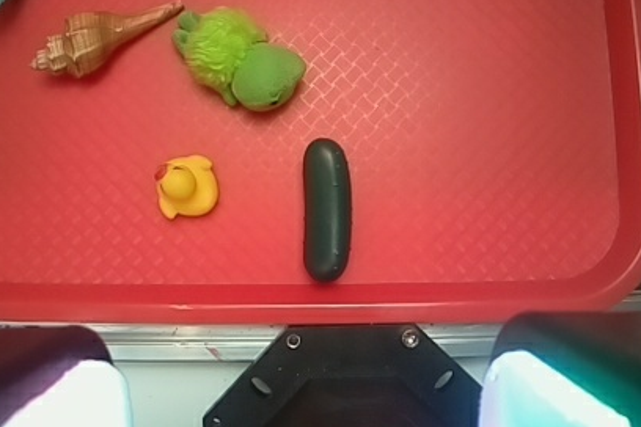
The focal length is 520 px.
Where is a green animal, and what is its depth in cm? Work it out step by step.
Location: (228, 52)
Edge pixels: (212, 86), (258, 27)
Span in pixels = √((258 - 212)² + (86 - 27)²) = 75 px
Actual span ≈ 3.9 cm
Depth = focal length × actual span / span in pixels = 520 × 3.9 / 75 = 27.0 cm
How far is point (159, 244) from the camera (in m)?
0.28
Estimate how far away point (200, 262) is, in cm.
28.0
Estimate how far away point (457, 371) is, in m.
0.25
